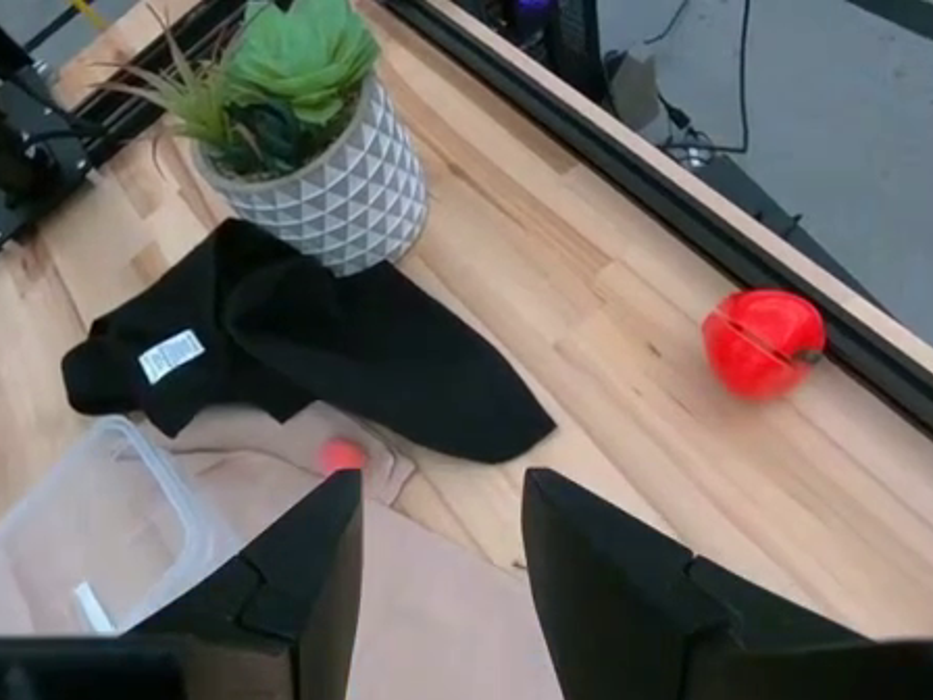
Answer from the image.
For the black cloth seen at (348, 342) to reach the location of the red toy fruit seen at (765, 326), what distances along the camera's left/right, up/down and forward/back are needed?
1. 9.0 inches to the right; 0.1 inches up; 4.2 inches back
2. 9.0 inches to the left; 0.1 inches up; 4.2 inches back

1.

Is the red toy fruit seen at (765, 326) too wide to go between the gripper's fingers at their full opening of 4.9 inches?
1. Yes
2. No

2.

